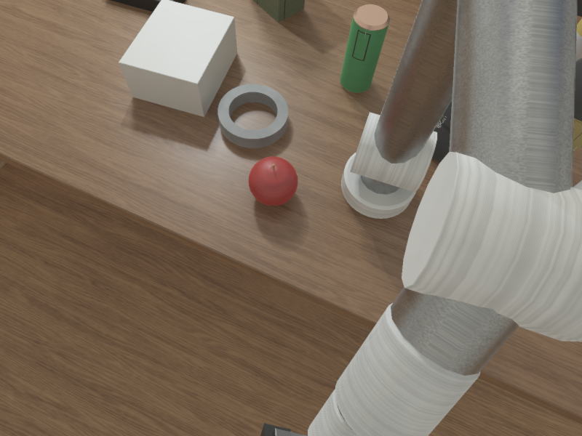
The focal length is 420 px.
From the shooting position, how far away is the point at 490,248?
0.199 meters

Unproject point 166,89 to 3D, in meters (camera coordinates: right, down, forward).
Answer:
(-0.190, -0.196, 0.645)

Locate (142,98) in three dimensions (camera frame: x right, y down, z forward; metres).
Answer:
(-0.239, -0.193, 0.682)

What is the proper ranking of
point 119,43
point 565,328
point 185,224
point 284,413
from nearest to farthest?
point 565,328 < point 185,224 < point 119,43 < point 284,413

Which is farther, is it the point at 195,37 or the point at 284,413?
the point at 284,413

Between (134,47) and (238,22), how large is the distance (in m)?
0.224

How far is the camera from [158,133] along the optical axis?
659 millimetres

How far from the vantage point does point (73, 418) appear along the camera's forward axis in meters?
1.248

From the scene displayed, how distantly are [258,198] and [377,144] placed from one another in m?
0.174

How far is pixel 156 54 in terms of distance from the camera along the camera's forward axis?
63.3 centimetres

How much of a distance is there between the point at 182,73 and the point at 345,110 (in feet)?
0.862

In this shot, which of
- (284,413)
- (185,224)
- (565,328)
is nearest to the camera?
(565,328)

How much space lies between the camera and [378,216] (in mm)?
602

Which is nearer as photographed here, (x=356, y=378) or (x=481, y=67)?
(x=481, y=67)

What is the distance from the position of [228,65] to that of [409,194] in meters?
0.374

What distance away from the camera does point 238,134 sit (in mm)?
636

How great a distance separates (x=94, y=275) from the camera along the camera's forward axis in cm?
144.4

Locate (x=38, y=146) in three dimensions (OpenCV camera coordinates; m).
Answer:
(-0.380, -0.108, 0.638)

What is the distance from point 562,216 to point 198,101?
55.0 cm

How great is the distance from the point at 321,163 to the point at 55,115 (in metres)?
0.424

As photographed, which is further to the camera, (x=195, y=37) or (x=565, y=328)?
(x=195, y=37)

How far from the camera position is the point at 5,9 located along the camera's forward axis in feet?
2.508

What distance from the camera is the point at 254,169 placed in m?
0.575
